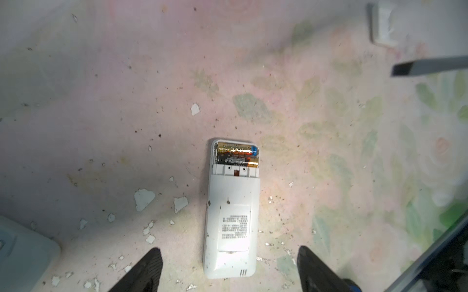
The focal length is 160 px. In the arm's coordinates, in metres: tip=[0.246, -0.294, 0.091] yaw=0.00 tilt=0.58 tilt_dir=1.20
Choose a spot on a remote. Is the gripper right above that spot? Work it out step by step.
Remote: pixel (233, 222)
Spot straight below the gripper: (209, 220)
Offset right in the image: about 0.023 m
Offset up in the image: about -0.003 m
Image right, in the arm's axes = (cos(yaw), sin(yaw)) = (cos(0.00), sin(0.00)) = (1.000, 0.000)
Image up, in the arm's axes = (-sin(yaw), cos(yaw)) = (0.000, 1.000)
Move = offset right * image right + offset up * image up = 0.023 * (1.000, 0.000) + (-0.003) * (0.000, 1.000) = (0.023, -0.003) m
Target = tip + move = (0.246, -0.294) + (0.023, -0.003) = (0.269, -0.297) m
Distance to move = sqrt(0.023^2 + (-0.003)^2) = 0.023 m
Lined up (within 0.02 m)? 0.023 >= 0.02, so no
